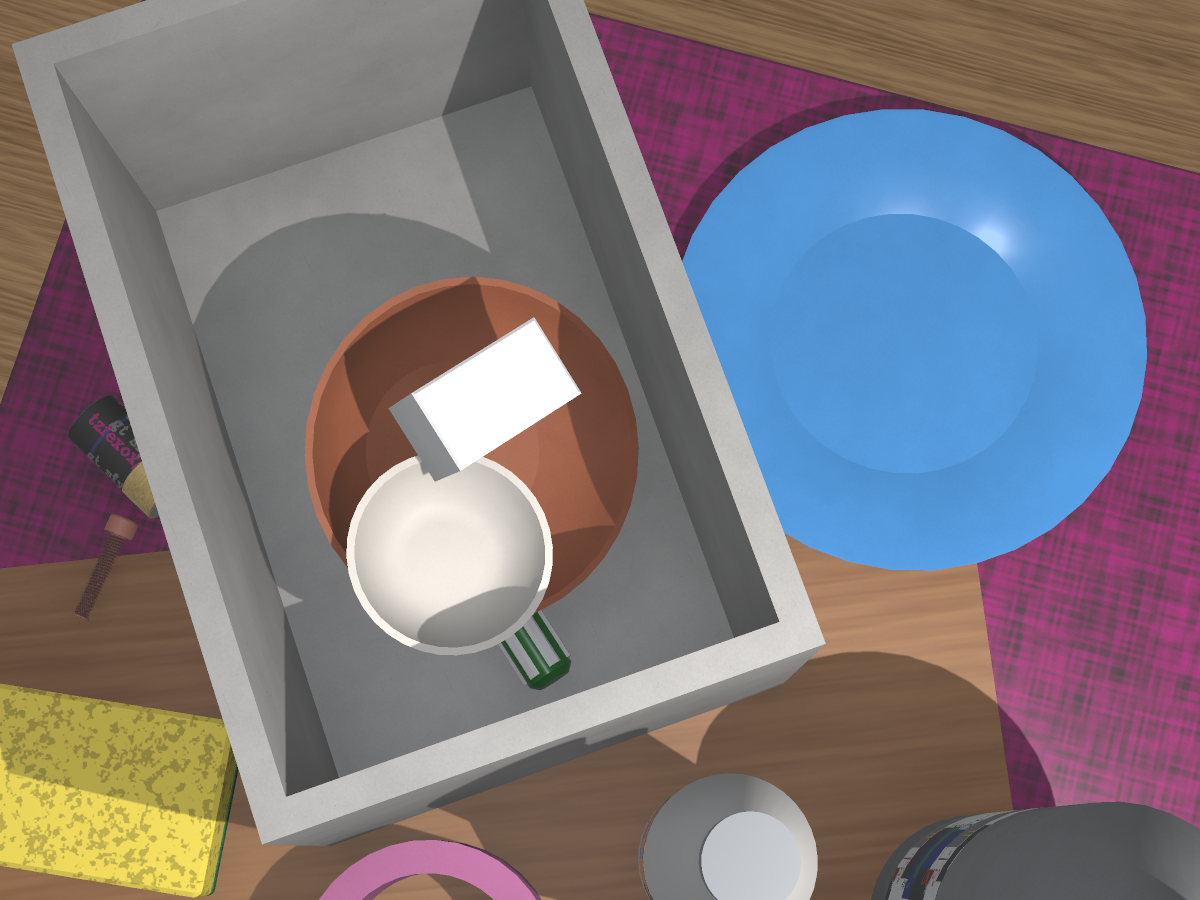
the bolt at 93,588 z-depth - 32.8 inches.
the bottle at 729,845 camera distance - 23.5 inches.
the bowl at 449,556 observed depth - 30.9 inches.
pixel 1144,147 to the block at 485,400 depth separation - 34.0 inches.
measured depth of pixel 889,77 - 63.2 inches.
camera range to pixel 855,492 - 33.2 inches.
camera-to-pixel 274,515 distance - 33.4 inches.
